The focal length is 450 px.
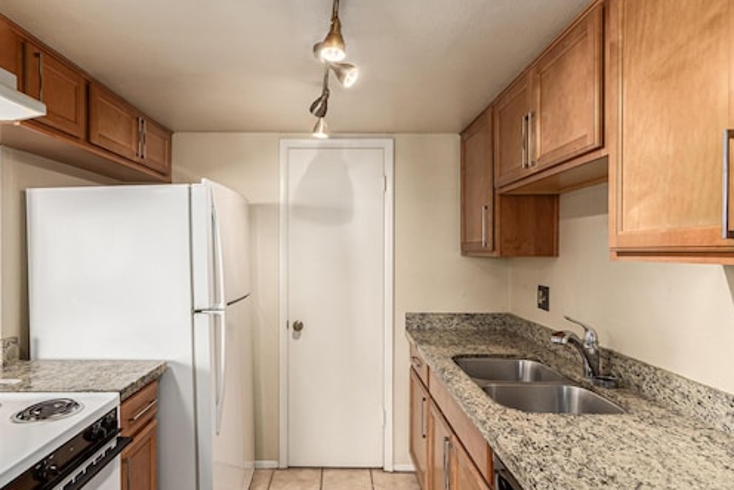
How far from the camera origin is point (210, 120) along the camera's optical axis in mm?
2674

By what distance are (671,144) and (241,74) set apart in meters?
1.63

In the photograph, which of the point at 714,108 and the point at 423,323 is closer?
the point at 714,108

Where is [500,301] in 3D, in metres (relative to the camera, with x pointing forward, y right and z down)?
(3.08, 0.89, 0.38)

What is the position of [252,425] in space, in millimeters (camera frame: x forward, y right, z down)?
(2767, -733, 1147)

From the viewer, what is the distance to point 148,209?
195 cm

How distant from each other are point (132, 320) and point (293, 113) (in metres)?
1.40

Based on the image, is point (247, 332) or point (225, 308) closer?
point (225, 308)

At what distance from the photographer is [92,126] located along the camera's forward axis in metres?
1.97

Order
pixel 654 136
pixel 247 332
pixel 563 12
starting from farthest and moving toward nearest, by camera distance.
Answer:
pixel 247 332 → pixel 563 12 → pixel 654 136

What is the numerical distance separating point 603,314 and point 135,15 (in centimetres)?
216

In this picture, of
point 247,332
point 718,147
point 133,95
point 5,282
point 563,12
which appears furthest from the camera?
point 247,332

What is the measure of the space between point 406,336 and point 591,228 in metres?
1.35

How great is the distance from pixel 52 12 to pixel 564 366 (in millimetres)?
2446

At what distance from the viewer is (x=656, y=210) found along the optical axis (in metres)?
1.19

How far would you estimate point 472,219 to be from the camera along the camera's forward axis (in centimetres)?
280

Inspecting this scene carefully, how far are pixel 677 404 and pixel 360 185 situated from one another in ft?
6.78

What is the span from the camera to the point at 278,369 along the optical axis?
2.95 m

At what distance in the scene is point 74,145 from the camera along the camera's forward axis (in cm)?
188

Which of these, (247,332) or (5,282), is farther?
(247,332)

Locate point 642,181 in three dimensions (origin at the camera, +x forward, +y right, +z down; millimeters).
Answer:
(1239, 724, -167)

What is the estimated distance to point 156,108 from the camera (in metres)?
2.43

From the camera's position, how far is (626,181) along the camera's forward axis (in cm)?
131
